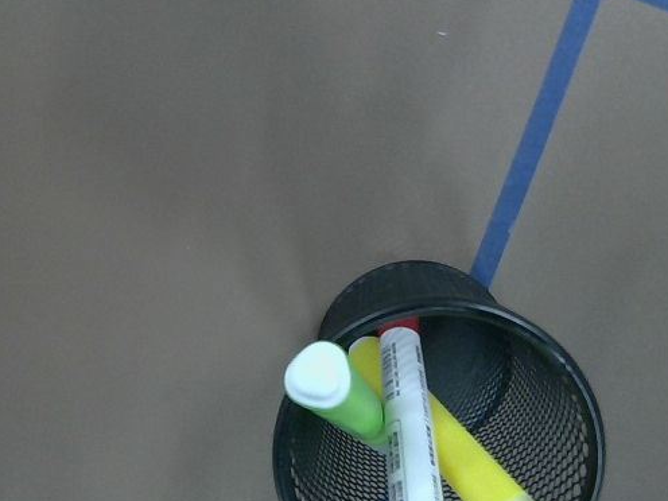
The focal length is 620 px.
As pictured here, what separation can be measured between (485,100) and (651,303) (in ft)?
0.354

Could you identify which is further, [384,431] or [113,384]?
[113,384]

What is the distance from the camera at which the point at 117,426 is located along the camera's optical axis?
10.70 inches

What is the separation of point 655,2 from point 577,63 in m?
0.037

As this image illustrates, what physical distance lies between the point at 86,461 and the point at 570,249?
0.225m

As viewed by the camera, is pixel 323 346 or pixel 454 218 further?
pixel 454 218

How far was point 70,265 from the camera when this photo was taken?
0.264 meters

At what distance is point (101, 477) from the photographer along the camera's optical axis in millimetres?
275

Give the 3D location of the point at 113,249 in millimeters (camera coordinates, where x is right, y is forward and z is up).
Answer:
(-91, 262, 0)

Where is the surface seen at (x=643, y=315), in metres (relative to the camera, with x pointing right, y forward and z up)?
(0.128, 0.252, -0.027)

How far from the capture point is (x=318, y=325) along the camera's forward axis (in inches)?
10.28

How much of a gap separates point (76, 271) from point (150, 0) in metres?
0.112

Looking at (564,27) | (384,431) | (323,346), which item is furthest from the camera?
(564,27)

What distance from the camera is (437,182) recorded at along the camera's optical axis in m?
0.252

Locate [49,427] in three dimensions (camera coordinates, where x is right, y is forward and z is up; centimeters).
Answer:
(-12.3, 27.3, -7.7)

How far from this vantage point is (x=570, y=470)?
17.4 centimetres

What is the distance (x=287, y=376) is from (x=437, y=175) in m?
0.135

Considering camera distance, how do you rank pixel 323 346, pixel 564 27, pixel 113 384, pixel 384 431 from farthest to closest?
pixel 113 384, pixel 564 27, pixel 384 431, pixel 323 346

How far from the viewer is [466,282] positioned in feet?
0.775

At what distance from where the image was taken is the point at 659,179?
0.246 metres

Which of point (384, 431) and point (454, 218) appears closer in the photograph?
point (384, 431)

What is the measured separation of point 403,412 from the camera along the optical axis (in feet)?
0.564

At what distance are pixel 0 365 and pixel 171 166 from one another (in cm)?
11.4
